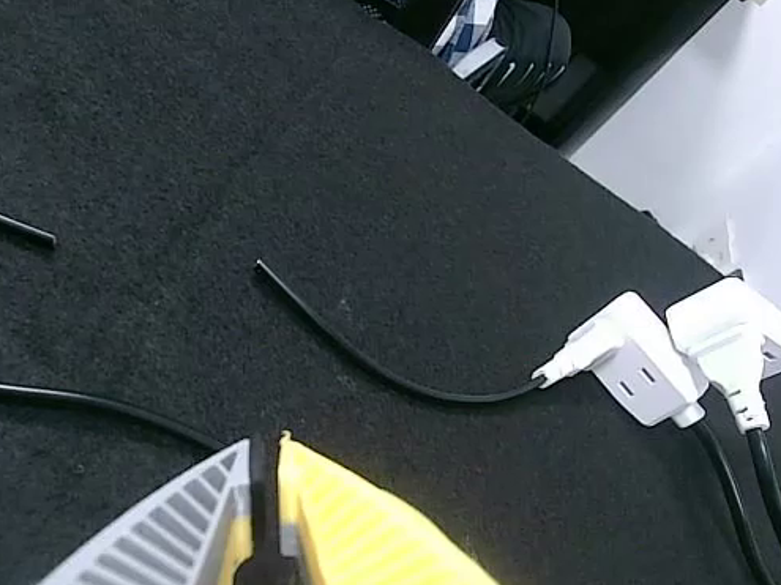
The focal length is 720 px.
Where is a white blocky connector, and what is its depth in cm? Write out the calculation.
Pixel: (625, 346)
Edge pixels: (580, 326), (656, 423)
Size in the image = sqrt((656 - 580)^2 + (423 - 326)^2) = 123 px
Real size ≈ 4.9 cm
Depth = focal length * real size / size in the image = 720 * 4.9 / 123 = 28.7 cm
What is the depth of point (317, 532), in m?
0.111
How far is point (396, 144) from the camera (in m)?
0.324
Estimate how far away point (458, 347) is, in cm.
26.7
